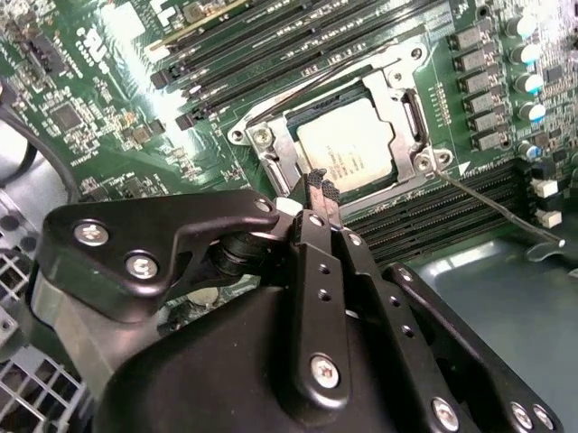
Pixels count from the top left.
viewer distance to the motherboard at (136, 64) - 0.167 m
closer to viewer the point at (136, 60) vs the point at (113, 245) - The point at (113, 245)
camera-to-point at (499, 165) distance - 0.191 m
